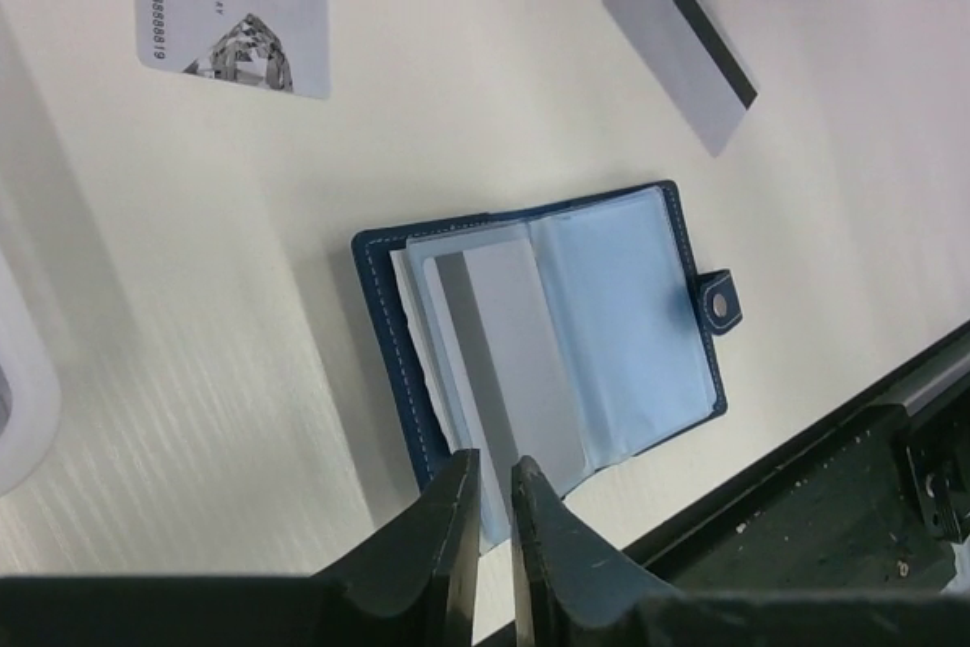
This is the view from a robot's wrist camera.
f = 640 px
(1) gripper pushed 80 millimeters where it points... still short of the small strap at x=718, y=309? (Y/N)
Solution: Y.
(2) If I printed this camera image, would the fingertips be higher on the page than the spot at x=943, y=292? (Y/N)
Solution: N.
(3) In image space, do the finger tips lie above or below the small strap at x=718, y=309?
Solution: Below.
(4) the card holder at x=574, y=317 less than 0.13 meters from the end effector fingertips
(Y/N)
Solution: Y.
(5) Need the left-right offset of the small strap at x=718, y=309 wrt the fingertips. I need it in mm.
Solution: right by 95
